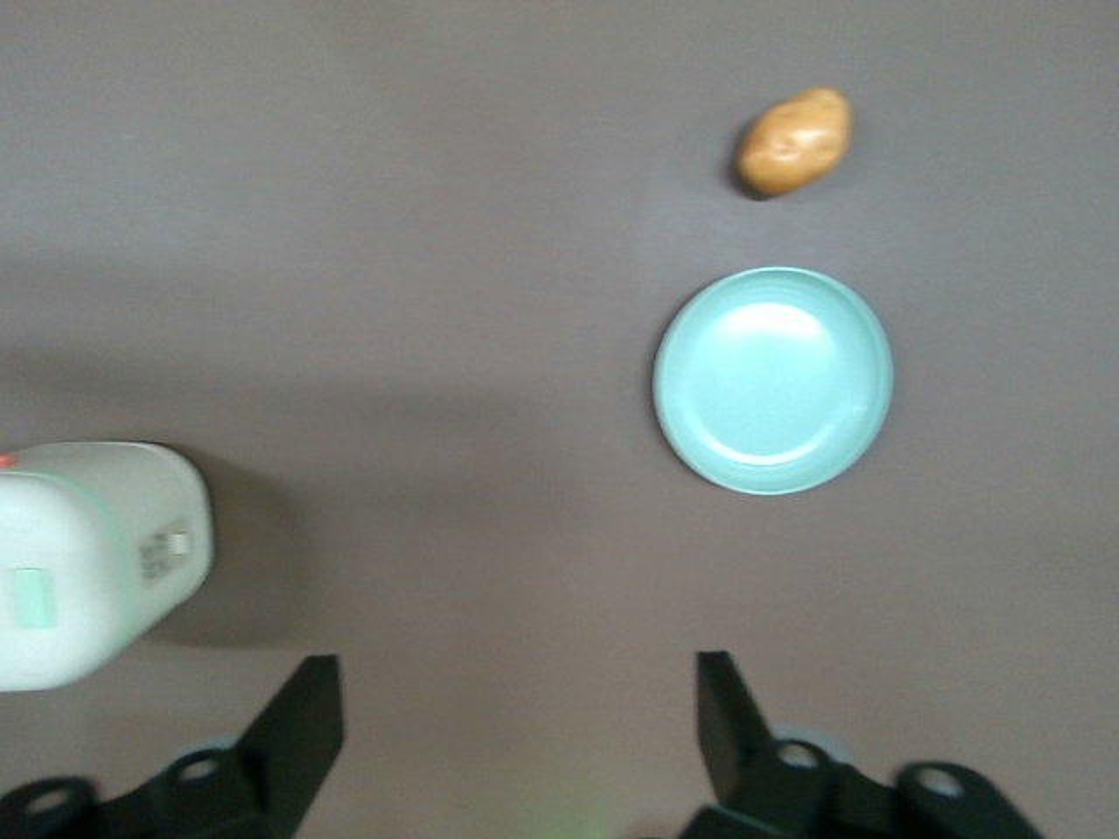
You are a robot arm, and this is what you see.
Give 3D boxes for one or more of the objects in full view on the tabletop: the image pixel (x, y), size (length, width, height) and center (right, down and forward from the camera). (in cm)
1. brown potato: [803, 137], [9.0, 6.3, 5.3], [18.5, -21.8, 53.9] cm
2. turquoise plate: [768, 380], [19.7, 19.2, 2.0], [18.4, -3.3, 58.7] cm

